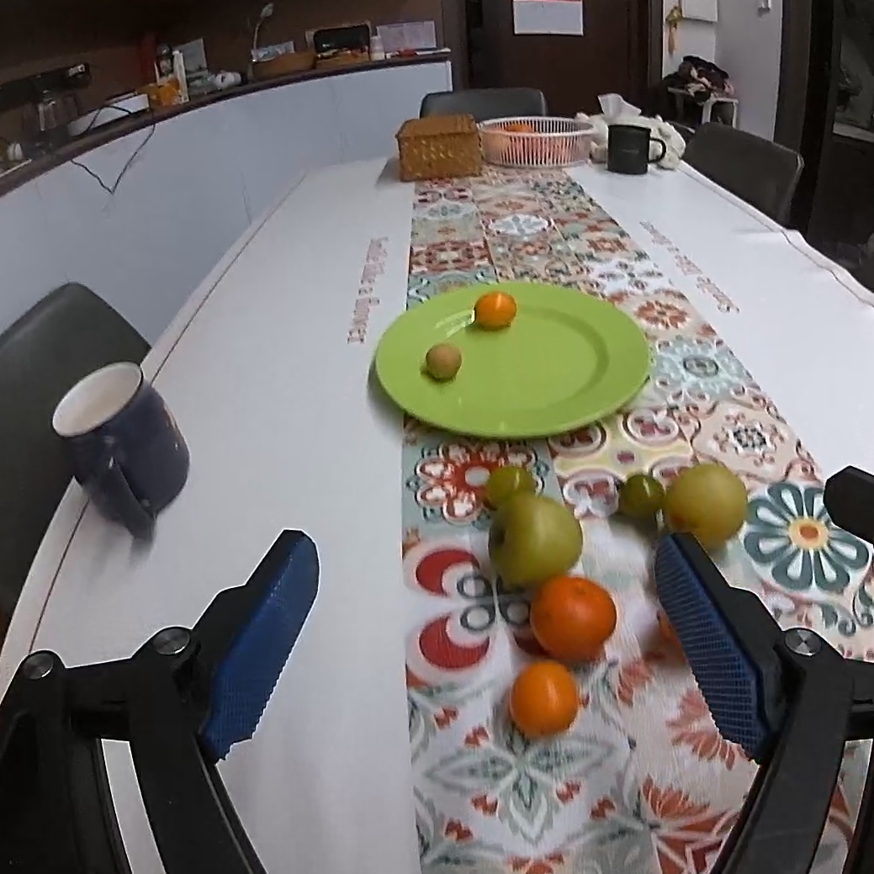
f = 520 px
For someone behind the camera facing the same way, is the green plate at pixel (x=569, y=358) on their right-hand side?
yes
If the camera had to dodge the black mug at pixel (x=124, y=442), which way should it dodge, left or right?
right
To shove the green plate at pixel (x=569, y=358) toward the middle of the image, which side of it do you press on, right or left?
right
If the black mug were moved to the other side of the green apple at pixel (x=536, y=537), which way would it travel in the picture, left or right?
right
